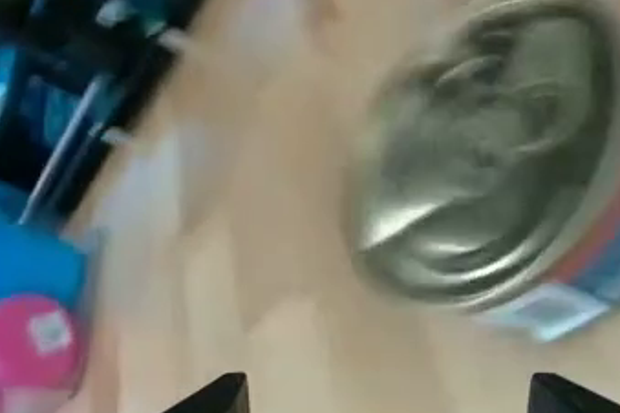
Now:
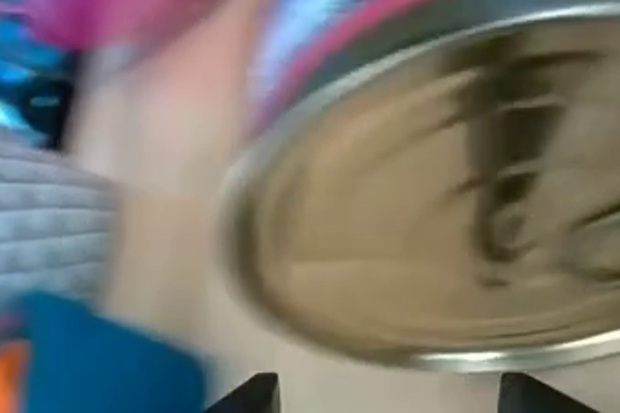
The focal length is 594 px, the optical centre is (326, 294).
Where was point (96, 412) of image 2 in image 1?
out of view
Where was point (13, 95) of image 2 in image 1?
out of view
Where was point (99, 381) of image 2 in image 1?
out of view
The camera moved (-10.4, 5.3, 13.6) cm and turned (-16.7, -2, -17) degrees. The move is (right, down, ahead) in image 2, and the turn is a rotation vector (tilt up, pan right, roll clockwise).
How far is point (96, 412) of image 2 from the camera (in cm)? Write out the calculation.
Same point in image 1: out of view, so can't triangulate
Depth by eye ≈ 18.1 cm
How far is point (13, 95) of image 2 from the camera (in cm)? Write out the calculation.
Same point in image 1: out of view, so can't triangulate
Depth by eye ≈ 50.2 cm
